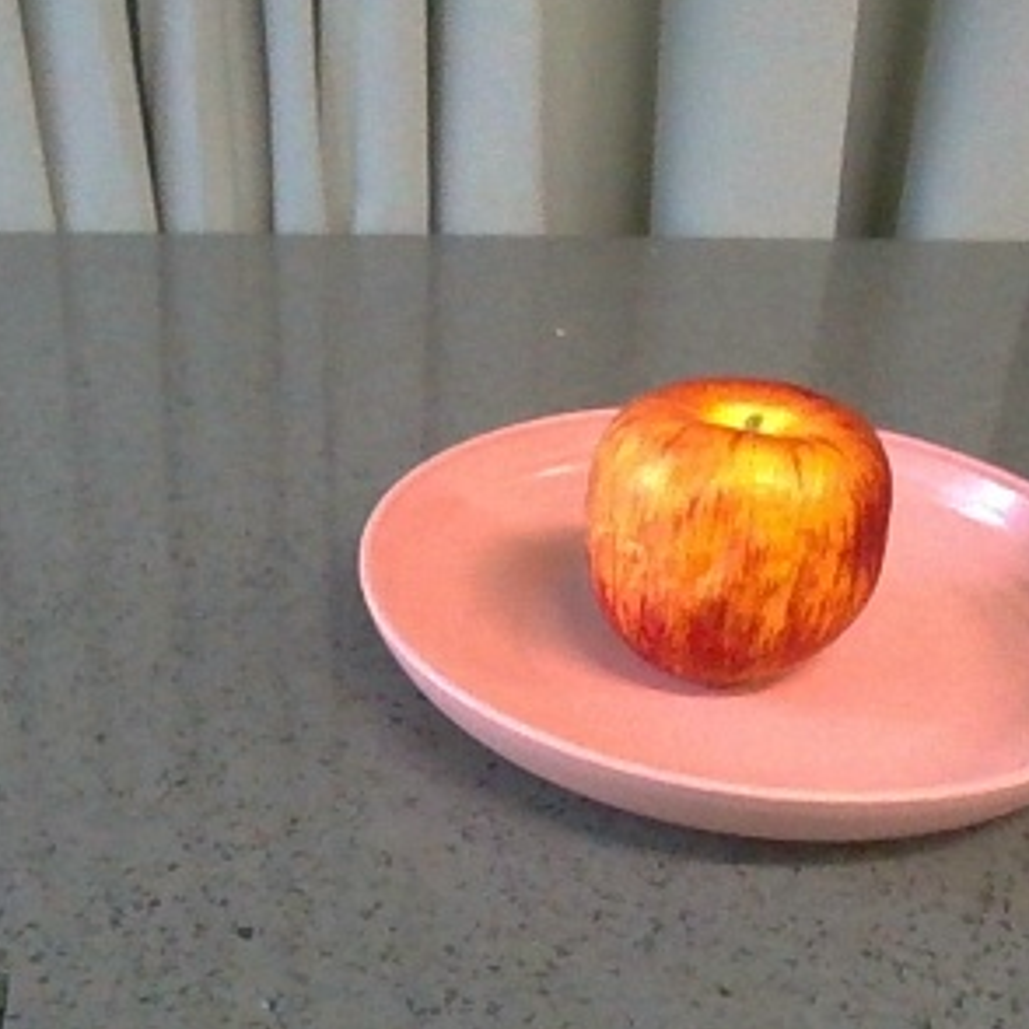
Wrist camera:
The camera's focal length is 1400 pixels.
Question: Let me know whether the apple seen at column 736, row 533 exceeds 12 centimeters in width. True or false?
Answer: False.

Question: Can you tell how far the apple seen at column 736, row 533 is from the camera?
Answer: The range from the camera to the apple seen at column 736, row 533 is 29.5 centimeters.

Question: What's the distance from my viewpoint to the plate seen at column 981, row 701?
Answer: As far as I can tell, the plate seen at column 981, row 701 is 32.6 centimeters from the camera.

Question: Measure the plate seen at column 981, row 701 to the apple seen at column 736, row 533, straight line.
Answer: The direct distance between the plate seen at column 981, row 701 and the apple seen at column 736, row 533 works out to 8.1 centimeters.

